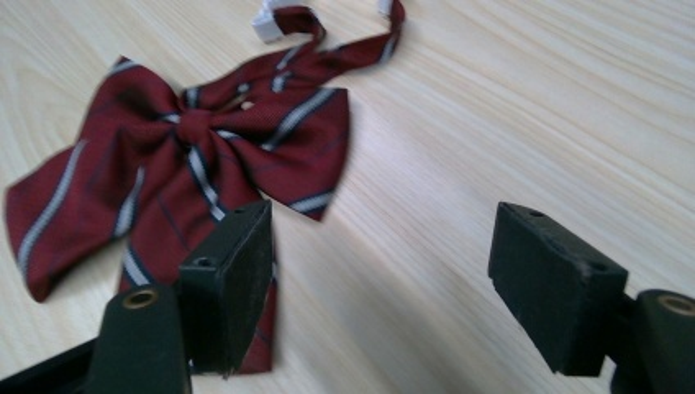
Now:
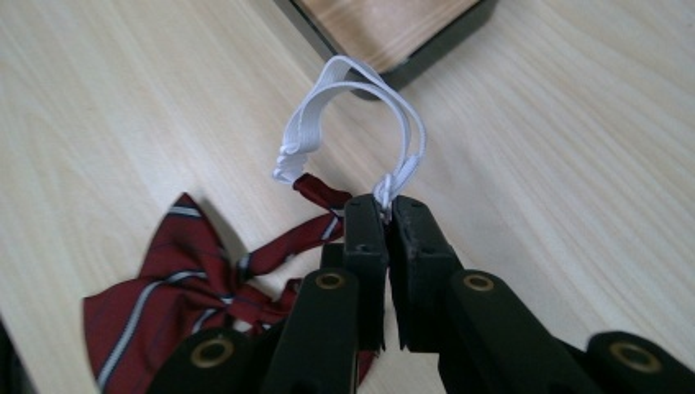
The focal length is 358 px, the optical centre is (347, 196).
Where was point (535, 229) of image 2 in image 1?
[513, 24]
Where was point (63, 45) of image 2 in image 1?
out of view
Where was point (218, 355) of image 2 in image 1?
on the gripper
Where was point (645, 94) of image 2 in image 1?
out of view
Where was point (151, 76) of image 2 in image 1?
out of view
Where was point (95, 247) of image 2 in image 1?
[52, 131]
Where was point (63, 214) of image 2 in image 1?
[18, 110]
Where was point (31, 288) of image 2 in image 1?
out of view
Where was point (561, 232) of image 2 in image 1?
[540, 22]
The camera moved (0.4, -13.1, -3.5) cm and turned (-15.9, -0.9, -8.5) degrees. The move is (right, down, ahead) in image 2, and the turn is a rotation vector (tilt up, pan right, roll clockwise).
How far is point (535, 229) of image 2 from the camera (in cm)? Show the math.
In image 1: (513, 24)
Lens distortion: small
With the camera's turn undone = (513, 24) rotated by (15.9, 0.9, 8.5) degrees = (589, -88)
Shift in y = -88 - 229 = -317 px
Pixels from centre = -88 - 196 = -284 px
Depth = (focal length * move down - pixels from centre * move ahead) / shift = (358 * (-13.1) - (-284) * (-3.5)) / (-317) = (-4689.8 - 994) / (-317) = -5683.8 / (-317) = 17.9 cm
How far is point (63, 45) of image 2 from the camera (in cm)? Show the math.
In image 1: out of view, so can't triangulate
Depth ≈ 21.9 cm
